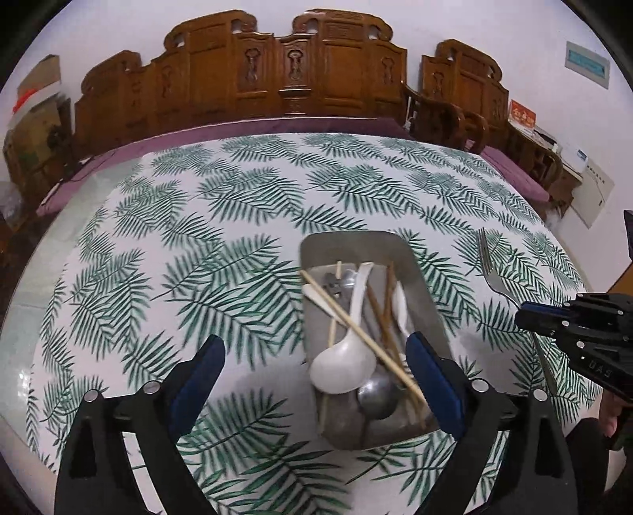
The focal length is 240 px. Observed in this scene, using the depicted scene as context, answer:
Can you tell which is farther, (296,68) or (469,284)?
(296,68)

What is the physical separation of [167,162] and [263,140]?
26.1 centimetres

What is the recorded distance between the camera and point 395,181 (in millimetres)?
449

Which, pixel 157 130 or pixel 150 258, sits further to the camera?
pixel 157 130

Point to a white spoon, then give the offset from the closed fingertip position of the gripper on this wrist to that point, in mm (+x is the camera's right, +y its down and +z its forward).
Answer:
(344, 369), offset (25, 51, 66)

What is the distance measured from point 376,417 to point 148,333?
0.852 ft

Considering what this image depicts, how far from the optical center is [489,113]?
3.370 feet

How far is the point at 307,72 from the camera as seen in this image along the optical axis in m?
0.937

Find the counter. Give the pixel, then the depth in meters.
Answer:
(237, 198), 0.388 meters

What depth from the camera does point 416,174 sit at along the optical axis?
0.481 meters

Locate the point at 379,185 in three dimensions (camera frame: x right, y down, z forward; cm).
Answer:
(11.8, -15.6, 42.6)

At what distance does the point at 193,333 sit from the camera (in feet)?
0.767

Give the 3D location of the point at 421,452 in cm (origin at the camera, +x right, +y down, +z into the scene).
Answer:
(9.8, 17.0, 16.4)

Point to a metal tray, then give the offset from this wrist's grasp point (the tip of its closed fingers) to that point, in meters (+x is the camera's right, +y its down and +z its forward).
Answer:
[317,246], offset (0.001, -0.061, 0.138)

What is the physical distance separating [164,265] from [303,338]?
216 millimetres

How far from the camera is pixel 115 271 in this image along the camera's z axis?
278mm

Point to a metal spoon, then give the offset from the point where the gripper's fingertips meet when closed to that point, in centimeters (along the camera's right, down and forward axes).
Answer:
[378, 392], offset (5.9, 8.1, 7.3)

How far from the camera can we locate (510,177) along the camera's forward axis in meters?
0.796

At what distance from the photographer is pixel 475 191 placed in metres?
0.469

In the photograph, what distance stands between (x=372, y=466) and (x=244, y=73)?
1.449 meters

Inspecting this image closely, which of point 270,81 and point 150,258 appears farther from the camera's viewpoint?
point 270,81
